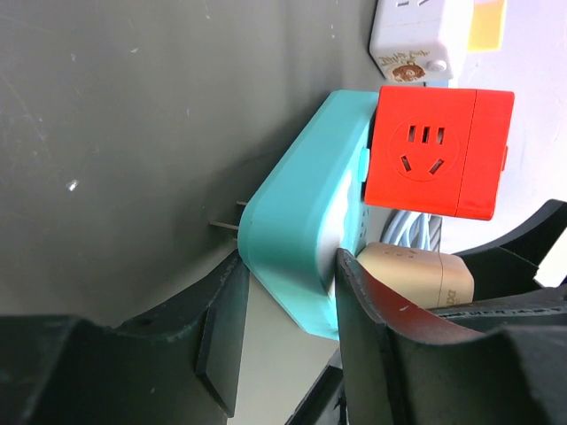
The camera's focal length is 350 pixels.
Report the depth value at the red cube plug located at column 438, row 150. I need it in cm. 15.4 cm
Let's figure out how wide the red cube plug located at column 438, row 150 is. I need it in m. 0.057 m
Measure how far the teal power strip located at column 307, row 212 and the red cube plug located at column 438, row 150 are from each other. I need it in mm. 72 mm
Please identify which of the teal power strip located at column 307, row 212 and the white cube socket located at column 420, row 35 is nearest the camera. the teal power strip
